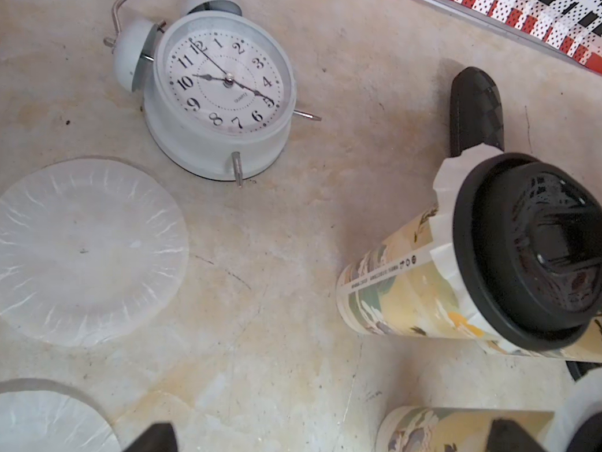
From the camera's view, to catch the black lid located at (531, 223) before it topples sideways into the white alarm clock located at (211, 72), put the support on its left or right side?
left
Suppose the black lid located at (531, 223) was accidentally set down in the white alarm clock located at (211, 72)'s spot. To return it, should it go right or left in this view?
right
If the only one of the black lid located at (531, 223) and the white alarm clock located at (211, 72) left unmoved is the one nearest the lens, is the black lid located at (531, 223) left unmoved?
yes
